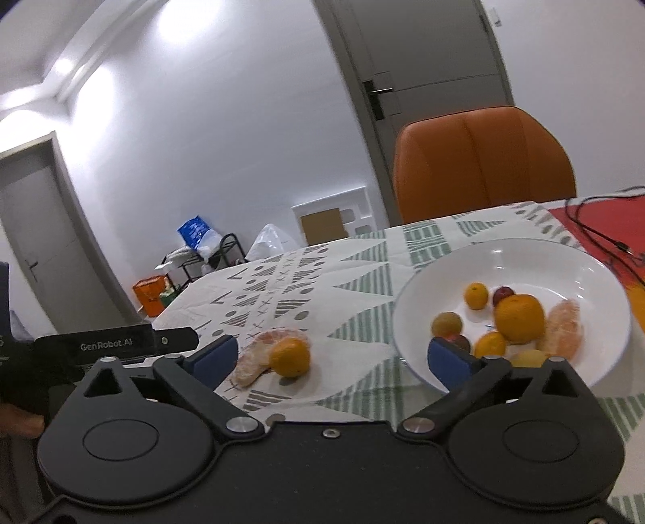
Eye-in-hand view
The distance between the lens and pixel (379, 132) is 59 inches.
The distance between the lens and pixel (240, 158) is 68 inches.
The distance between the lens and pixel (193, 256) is 77 inches.
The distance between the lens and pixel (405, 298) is 10 inches.
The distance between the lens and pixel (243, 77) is 58 inches.
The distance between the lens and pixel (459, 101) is 52 inches.
